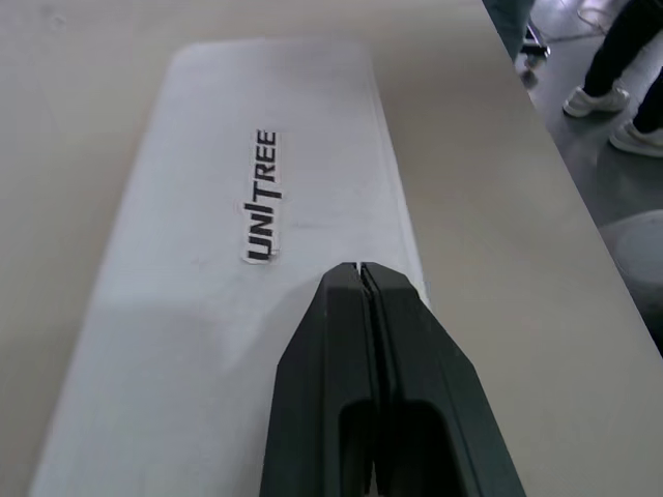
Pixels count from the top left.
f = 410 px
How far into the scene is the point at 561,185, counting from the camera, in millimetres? Approximately 179 millimetres.
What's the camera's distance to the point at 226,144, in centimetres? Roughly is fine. The point at 226,144 sits about 14 centimetres away.
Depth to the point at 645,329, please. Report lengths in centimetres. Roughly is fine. 14 centimetres, roughly.
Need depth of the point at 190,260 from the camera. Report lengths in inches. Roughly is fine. Looks like 4 inches.
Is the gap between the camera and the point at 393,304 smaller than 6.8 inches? yes
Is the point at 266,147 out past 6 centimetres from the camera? yes
